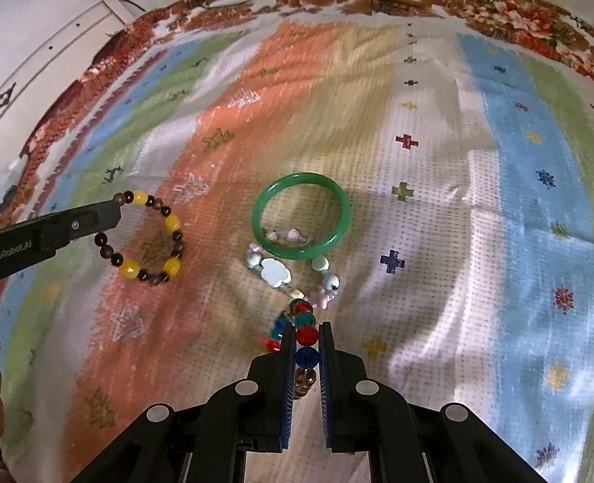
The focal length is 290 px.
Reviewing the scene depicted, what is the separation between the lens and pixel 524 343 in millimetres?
136

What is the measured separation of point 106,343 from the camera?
0.195 meters

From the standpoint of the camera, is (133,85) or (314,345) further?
(133,85)

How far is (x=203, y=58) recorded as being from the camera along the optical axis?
42.1cm

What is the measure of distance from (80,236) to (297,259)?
146mm

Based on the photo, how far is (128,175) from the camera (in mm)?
294

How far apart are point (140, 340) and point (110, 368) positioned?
4.2 cm

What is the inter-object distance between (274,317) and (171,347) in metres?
0.082

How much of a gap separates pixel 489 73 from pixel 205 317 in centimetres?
44.6

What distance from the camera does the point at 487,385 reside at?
0.130m

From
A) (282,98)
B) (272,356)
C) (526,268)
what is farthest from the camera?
(282,98)

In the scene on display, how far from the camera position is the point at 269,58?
1.183ft

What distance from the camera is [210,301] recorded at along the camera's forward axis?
19.7cm

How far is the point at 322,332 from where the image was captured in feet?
0.359

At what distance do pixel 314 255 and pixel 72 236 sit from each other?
0.517 feet

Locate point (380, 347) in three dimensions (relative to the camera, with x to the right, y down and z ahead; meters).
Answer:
(0.050, 0.063, 0.158)

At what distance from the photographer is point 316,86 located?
30.3 centimetres

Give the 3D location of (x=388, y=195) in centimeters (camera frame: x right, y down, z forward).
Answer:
(6.7, -3.5, 20.5)

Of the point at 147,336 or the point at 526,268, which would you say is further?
the point at 147,336

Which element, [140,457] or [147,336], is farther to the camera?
[147,336]

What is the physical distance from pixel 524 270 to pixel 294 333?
0.559ft

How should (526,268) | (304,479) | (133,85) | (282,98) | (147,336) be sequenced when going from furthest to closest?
(133,85)
(282,98)
(147,336)
(526,268)
(304,479)

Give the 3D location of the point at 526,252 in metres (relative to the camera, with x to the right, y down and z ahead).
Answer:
(0.168, 0.004, 0.162)
